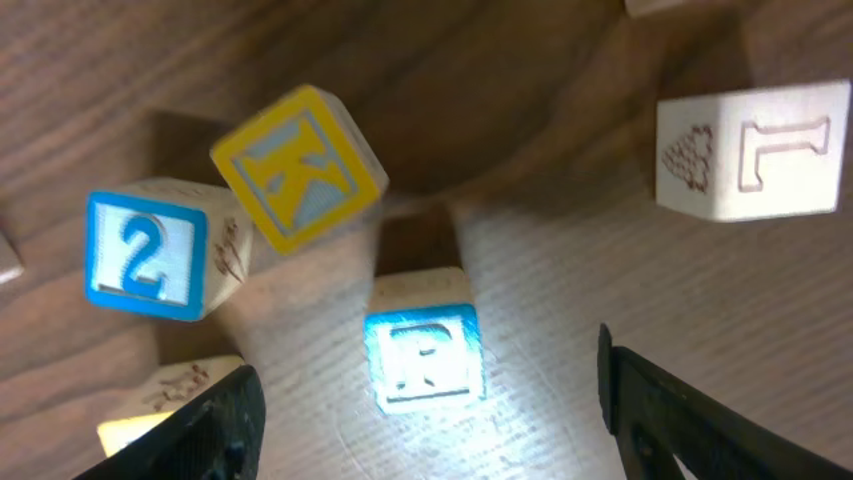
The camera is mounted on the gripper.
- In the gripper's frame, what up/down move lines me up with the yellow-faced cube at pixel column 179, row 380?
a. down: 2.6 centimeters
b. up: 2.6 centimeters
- a.
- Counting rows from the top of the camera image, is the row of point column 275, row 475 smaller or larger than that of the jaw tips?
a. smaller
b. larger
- b.
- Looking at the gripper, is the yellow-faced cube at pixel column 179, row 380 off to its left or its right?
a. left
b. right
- a.
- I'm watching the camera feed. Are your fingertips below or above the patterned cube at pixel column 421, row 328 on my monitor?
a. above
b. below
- b.
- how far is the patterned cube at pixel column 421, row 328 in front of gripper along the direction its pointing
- 2.0 centimeters.
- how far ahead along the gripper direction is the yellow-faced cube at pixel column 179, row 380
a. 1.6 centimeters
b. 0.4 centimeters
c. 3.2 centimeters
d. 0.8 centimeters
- c.
